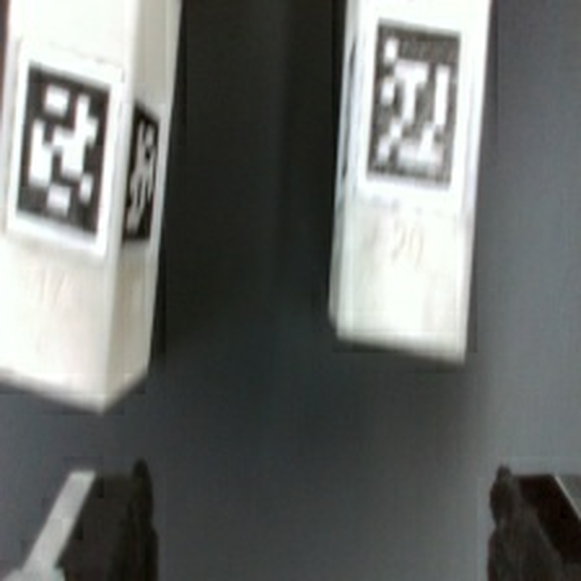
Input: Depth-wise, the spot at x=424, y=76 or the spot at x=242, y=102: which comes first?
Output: the spot at x=424, y=76
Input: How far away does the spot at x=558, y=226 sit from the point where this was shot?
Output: approx. 12.6 centimetres
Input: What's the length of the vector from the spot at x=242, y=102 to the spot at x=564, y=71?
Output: approx. 9.8 centimetres
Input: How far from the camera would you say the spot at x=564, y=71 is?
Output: approx. 12.4 centimetres
